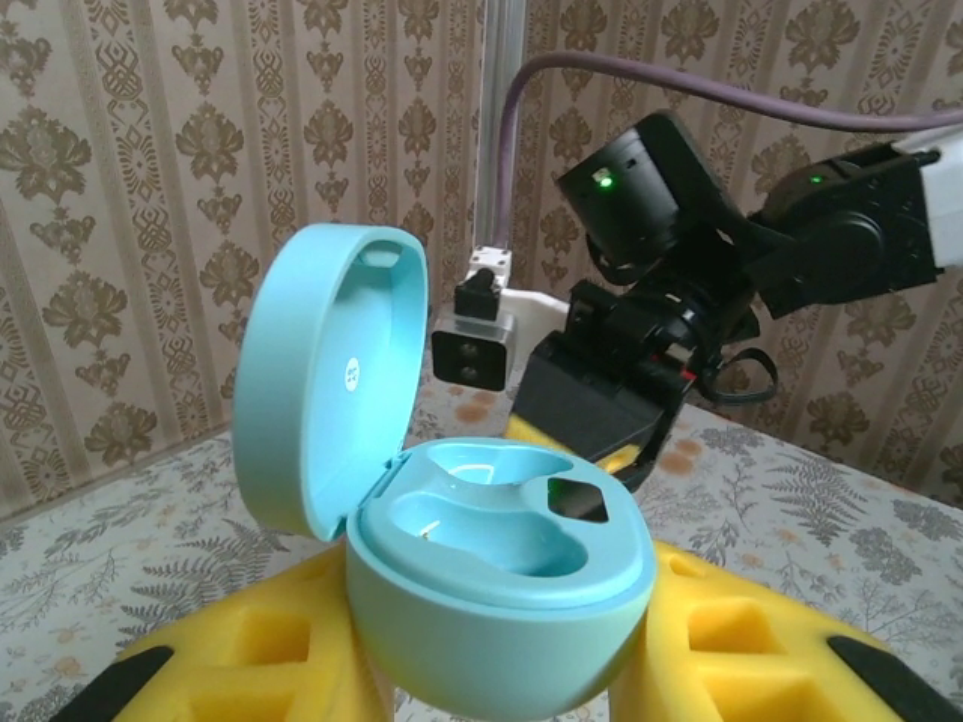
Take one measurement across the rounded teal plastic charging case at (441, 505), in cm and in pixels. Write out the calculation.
Actual size ≈ 5.7 cm
Endpoints: (260, 289), (598, 693)
Size in the image = sqrt((598 - 260)^2 + (693 - 289)^2) = 527 px
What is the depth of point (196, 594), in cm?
45.5
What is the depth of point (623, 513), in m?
0.080
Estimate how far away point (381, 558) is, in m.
0.065
